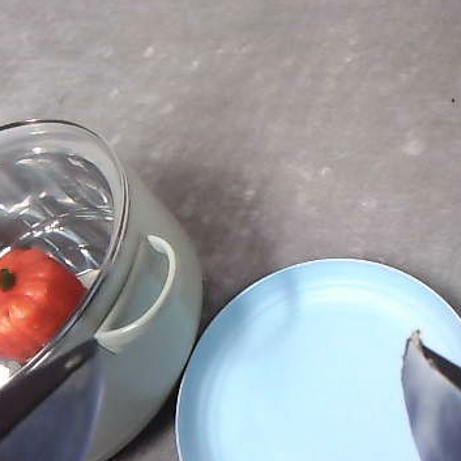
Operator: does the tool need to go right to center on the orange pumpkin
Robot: no
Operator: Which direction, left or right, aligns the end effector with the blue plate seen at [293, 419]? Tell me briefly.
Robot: My answer: right.
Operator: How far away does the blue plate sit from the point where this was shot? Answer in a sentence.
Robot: I'd say 391 millimeters.
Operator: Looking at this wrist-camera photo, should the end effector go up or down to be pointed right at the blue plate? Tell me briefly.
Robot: Down, in its own frame.
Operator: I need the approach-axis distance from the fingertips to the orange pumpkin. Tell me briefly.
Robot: Around 242 millimeters forward.
